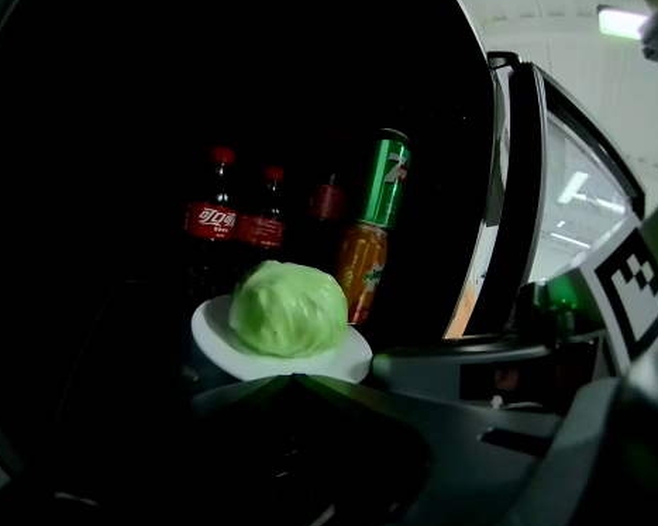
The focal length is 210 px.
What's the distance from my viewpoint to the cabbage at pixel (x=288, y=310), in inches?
~5.4 in
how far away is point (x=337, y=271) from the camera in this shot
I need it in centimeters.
~24.1 cm
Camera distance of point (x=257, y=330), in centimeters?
~13.3 cm
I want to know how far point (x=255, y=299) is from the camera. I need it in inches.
~5.3 in
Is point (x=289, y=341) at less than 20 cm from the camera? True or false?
true
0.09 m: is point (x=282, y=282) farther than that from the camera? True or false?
true
